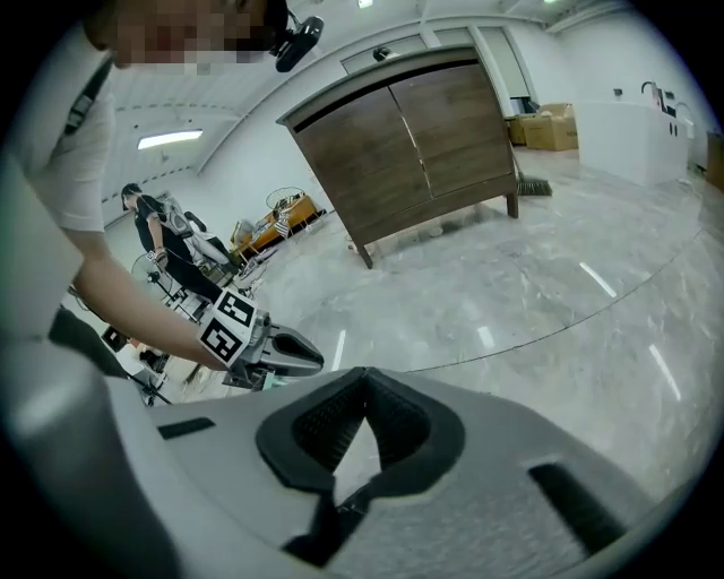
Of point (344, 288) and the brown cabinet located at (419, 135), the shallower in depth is the brown cabinet located at (419, 135).
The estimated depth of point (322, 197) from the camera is 119.4 in.
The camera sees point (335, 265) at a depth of 43.3 in.
